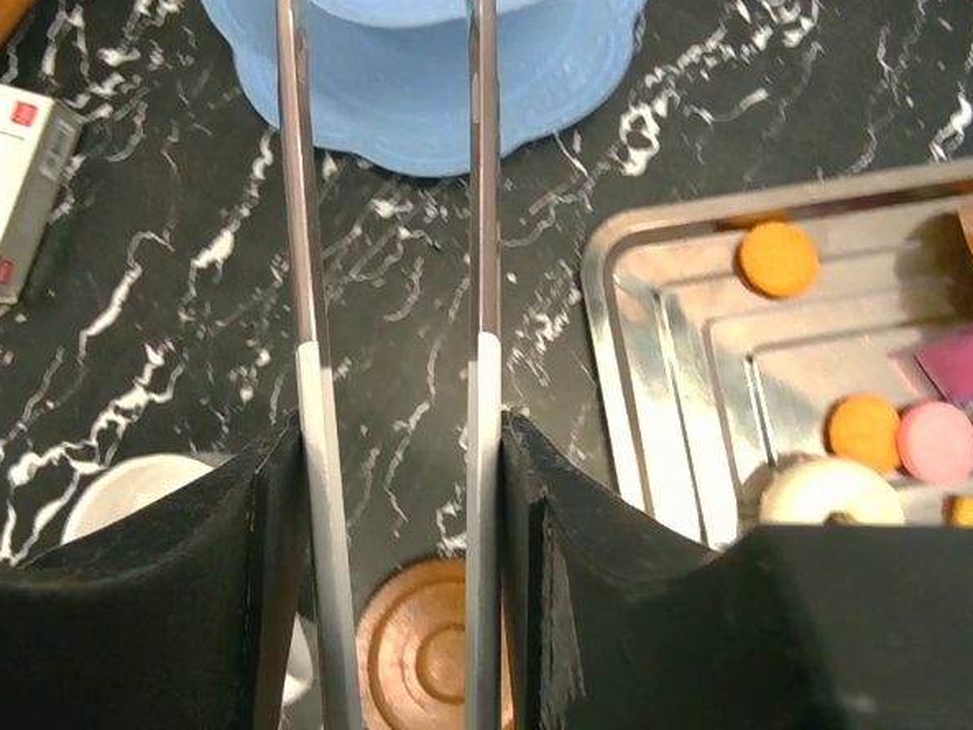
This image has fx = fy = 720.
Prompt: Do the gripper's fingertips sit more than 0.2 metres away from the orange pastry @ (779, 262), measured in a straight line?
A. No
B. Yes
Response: B

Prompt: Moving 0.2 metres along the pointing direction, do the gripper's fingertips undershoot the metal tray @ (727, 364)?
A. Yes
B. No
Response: B

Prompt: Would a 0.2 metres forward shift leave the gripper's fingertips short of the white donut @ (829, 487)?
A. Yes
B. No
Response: B

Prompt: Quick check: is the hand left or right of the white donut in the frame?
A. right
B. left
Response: B

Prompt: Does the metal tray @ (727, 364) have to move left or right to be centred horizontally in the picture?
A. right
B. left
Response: B

